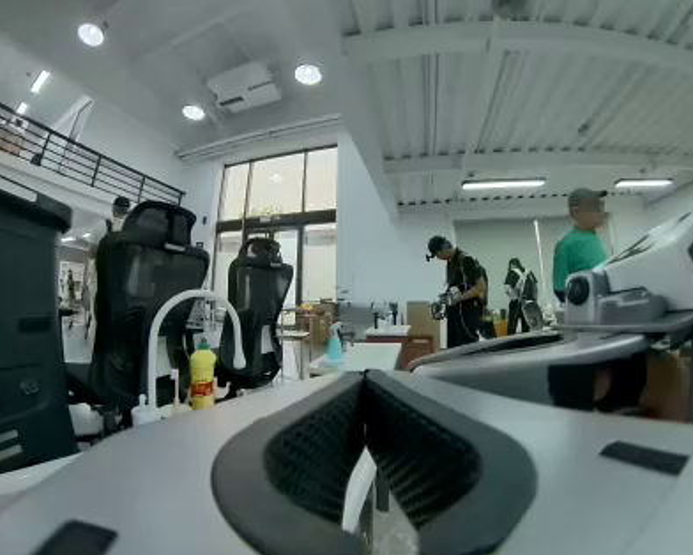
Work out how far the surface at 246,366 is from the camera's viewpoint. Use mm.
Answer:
Estimated at 1309 millimeters.
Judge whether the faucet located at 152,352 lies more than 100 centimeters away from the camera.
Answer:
No.
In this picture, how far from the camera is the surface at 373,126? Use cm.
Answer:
Depth: 237.1 centimeters.
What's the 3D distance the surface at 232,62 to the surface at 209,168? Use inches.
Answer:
approx 107.1 inches
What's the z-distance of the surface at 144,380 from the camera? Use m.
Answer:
That's 0.814 meters.
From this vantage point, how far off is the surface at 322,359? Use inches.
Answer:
The depth is 52.4 inches.
